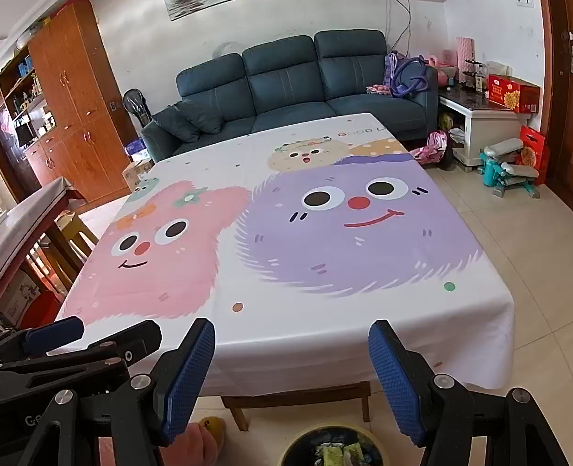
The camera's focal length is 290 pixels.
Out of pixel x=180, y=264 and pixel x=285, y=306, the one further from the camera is pixel x=180, y=264.
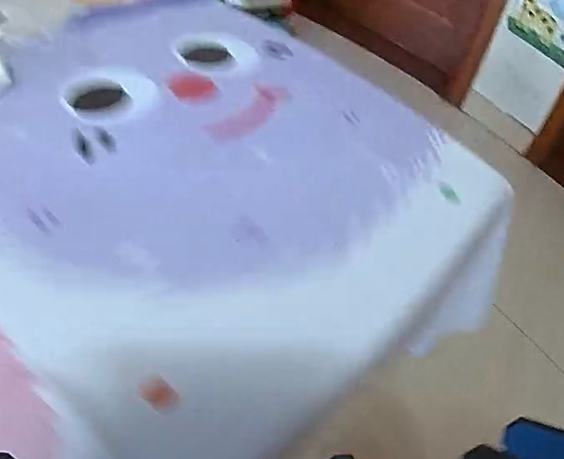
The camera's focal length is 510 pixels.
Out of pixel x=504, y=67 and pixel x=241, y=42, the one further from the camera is pixel x=504, y=67.
